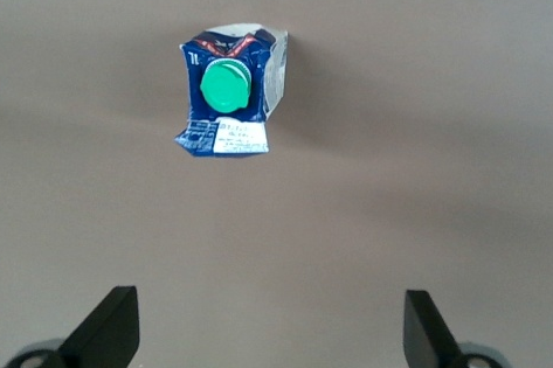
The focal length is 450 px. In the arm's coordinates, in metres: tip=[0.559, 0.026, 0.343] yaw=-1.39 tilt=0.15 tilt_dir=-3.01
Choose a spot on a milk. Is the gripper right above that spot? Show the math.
Milk: at (227, 94)
Spot straight below the gripper: (295, 107)
Gap right in the picture ≈ -0.041 m
Gap up in the picture ≈ 0.049 m
Picture right, in the arm's axes = (cos(yaw), sin(yaw)) = (cos(-1.39), sin(-1.39)) = (0.180, -0.984)
Picture up, in the arm's axes = (-sin(yaw), cos(yaw)) = (0.984, 0.180)
Move = gap right · picture right + gap up · picture up = -0.041 · (0.180, -0.984) + 0.049 · (0.984, 0.180) = (0.041, 0.049) m
Goal = tip + move = (0.559, 0.026) + (0.041, 0.049) = (0.600, 0.075) m
Distance to move = √(0.041² + 0.049²) = 0.064 m
Lined up (within 0.02 m)? 0.064 ≥ 0.02, so no
